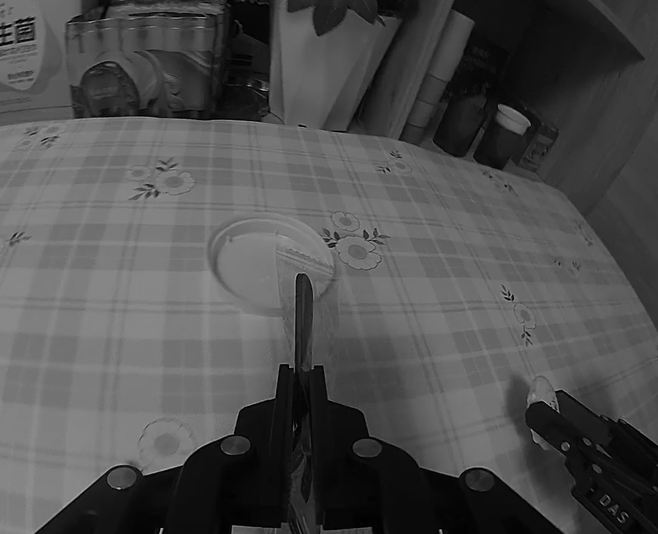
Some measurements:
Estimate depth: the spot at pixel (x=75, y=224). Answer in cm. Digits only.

24.0

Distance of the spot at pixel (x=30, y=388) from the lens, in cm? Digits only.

15.1

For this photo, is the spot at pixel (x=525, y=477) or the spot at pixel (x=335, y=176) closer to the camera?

spot at pixel (x=525, y=477)

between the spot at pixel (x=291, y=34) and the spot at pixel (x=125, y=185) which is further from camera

spot at pixel (x=291, y=34)

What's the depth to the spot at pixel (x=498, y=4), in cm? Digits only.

59.7

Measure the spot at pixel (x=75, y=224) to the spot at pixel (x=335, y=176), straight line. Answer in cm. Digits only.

25.6

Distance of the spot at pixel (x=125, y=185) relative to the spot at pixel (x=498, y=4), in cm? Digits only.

82.4

